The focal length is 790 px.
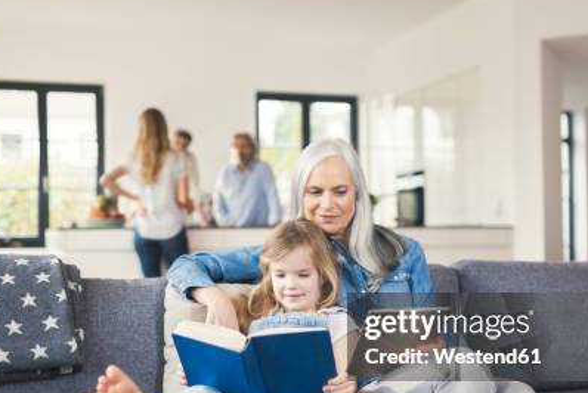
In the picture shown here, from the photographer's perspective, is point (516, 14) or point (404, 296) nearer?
point (404, 296)

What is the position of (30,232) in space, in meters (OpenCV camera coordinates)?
(-2.40, 0.33, 7.08)

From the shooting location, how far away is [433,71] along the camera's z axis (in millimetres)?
6944

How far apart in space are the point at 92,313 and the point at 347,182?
0.80m

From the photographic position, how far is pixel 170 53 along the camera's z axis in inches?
295

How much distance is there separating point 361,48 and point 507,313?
5.71m

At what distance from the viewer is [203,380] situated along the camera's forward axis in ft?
5.84

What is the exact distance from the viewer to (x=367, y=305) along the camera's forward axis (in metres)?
2.07

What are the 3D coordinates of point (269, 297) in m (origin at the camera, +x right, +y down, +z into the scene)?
(-0.06, 0.26, 2.01)

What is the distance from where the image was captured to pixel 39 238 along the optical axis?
709 cm

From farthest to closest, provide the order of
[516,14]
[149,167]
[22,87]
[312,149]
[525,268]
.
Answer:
[22,87], [516,14], [149,167], [525,268], [312,149]

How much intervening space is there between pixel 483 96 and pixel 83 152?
11.8 ft

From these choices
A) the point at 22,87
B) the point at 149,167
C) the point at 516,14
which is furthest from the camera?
the point at 22,87

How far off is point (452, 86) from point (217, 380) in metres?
5.34

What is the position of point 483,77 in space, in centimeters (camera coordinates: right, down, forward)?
(148, -92, 624)

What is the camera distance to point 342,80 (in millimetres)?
8049

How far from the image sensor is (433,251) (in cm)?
551

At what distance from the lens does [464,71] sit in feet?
21.4

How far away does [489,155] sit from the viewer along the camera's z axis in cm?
618

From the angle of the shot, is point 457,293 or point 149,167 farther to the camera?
point 149,167

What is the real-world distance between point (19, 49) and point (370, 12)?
123 inches

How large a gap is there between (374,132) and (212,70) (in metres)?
1.74

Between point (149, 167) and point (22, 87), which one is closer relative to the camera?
point (149, 167)
